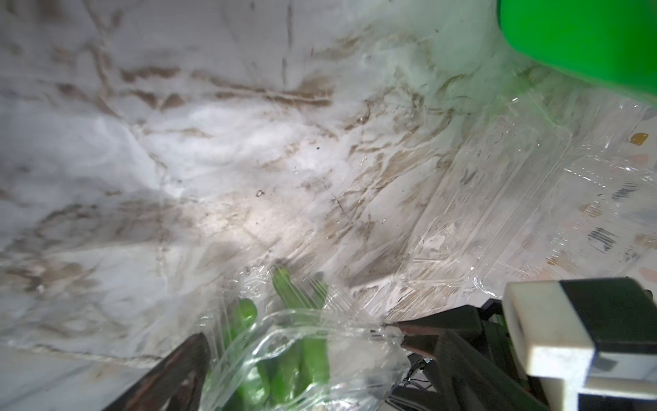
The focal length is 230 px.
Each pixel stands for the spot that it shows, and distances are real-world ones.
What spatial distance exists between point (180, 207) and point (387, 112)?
0.11 metres

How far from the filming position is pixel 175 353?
3.11 inches

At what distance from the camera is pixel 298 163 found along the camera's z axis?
117 millimetres

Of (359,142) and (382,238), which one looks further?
(382,238)

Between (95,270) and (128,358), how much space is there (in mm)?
60

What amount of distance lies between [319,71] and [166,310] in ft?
0.45

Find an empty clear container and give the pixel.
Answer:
(536, 217)

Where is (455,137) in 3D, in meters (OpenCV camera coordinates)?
(0.097, -0.052, 0.171)

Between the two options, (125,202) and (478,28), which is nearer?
(125,202)

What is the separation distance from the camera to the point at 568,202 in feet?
1.44

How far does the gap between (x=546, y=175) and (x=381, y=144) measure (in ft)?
1.03

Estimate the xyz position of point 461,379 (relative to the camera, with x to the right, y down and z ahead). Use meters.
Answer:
(0.047, 0.054, 0.079)

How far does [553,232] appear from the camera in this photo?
515 mm

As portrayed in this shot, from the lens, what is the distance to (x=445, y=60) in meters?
0.13

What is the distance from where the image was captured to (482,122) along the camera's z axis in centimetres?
17.8

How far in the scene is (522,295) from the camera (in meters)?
0.11

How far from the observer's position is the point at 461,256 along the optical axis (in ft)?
1.00

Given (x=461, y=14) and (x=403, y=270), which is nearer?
(x=461, y=14)
